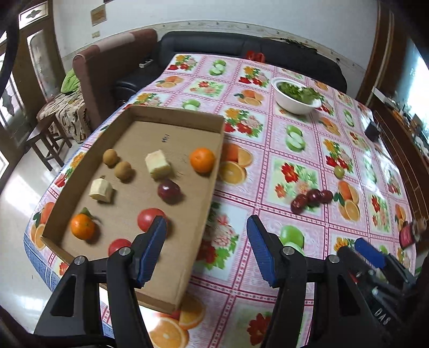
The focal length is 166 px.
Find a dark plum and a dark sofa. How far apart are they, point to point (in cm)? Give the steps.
Dark plum: pixel (169, 191), depth ≈ 20.4 cm
Dark sofa: pixel (214, 42), depth ≈ 110.9 cm
Offset across the image ≈ 119.1 cm
Depth offset = 110.9 - 20.4 = 90.5 cm
Total distance = √(offset across the image² + depth offset²) = √(119.1² + 90.5²) = 149.6 cm
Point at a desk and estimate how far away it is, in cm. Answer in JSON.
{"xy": [268, 308], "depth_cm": 13.7}
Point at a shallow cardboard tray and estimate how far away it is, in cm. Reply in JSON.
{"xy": [172, 300], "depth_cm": 14.2}
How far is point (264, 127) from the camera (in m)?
0.33
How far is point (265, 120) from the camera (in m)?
0.34
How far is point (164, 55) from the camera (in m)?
1.24
